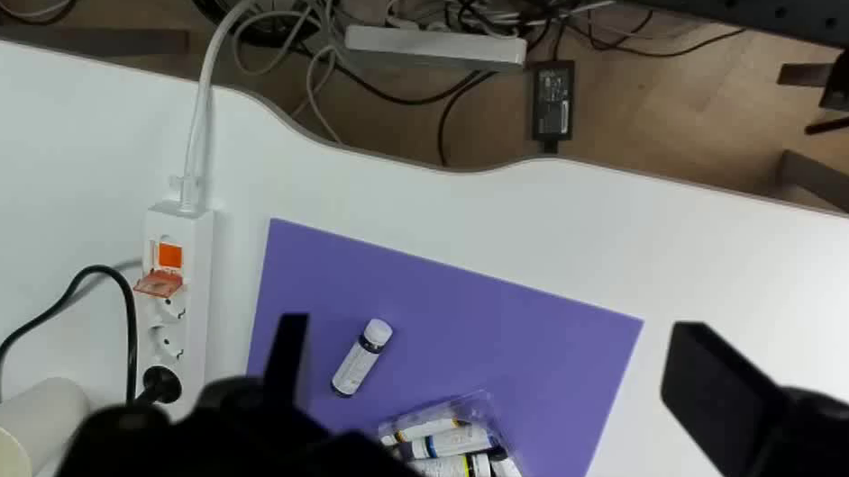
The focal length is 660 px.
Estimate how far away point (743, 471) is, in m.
0.129
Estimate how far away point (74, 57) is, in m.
0.577
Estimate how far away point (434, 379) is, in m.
0.595
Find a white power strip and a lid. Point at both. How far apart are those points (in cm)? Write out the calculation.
White power strip: pixel (386, 45), depth ~ 116.4 cm
Lid: pixel (378, 331), depth ~ 57.0 cm
Offset in the image plane ~ 44.7 cm
Depth offset = 116.4 - 57.0 = 59.4 cm
Distance = sqrt(offset in the image plane**2 + depth offset**2) = sqrt(44.7**2 + 59.4**2) = 74.3 cm
